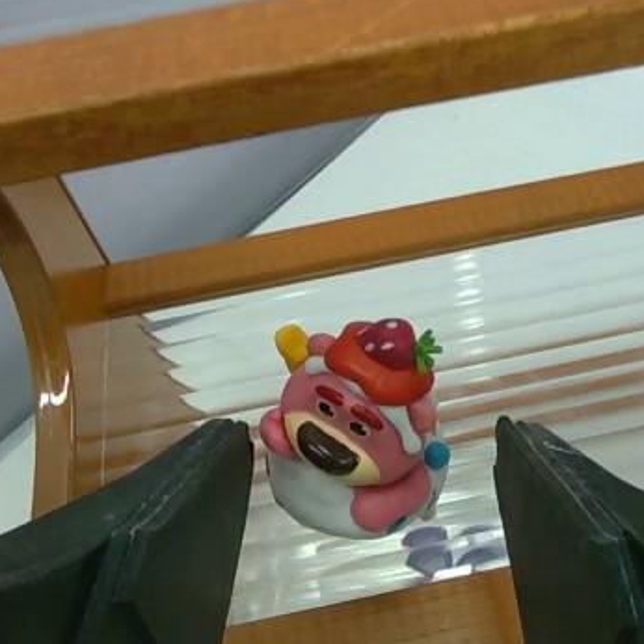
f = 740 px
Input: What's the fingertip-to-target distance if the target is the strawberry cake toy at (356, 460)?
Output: 14 millimeters
